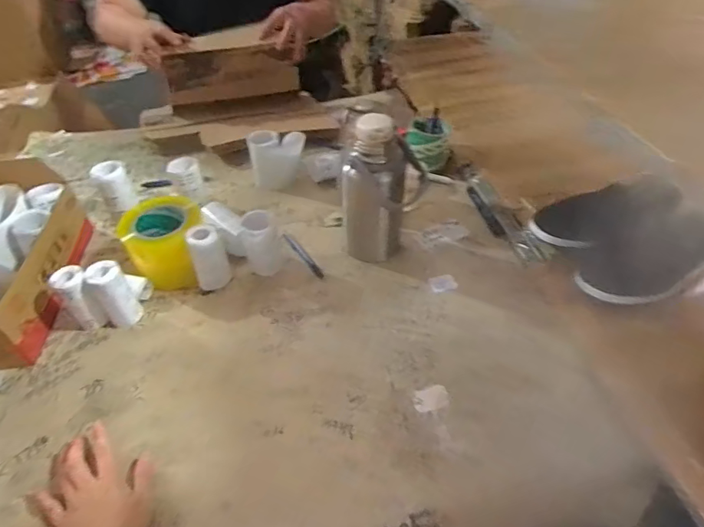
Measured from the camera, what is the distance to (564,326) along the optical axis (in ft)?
2.264

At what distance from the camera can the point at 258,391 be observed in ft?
2.015

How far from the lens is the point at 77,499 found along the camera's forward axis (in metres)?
0.503

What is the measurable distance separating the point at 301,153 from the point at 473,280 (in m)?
0.404

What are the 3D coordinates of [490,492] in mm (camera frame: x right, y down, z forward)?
(170, 282, 575)

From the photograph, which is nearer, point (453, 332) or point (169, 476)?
point (169, 476)

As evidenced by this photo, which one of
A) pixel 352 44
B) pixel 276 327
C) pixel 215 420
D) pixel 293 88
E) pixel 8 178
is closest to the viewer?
pixel 215 420

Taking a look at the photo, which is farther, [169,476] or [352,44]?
[352,44]

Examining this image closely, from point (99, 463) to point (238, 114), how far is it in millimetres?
825

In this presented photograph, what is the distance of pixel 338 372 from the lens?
25.15 inches

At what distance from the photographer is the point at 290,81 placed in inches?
44.98

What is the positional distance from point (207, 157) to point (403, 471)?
72.1cm

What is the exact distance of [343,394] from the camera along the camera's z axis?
2.033ft

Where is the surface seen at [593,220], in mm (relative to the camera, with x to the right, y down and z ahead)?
(382, -68, 740)

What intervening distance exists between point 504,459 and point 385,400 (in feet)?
0.539

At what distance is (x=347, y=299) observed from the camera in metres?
0.722

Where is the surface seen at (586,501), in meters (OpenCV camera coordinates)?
(0.293, 0.297, 0.586)

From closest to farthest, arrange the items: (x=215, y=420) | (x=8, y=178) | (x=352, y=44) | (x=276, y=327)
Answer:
(x=215, y=420) < (x=276, y=327) < (x=8, y=178) < (x=352, y=44)

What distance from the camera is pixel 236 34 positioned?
3.403 feet

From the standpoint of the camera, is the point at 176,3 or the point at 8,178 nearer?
the point at 8,178

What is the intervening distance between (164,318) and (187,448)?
0.212 metres

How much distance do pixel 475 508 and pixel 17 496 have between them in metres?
0.533

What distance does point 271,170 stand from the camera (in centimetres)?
91.3
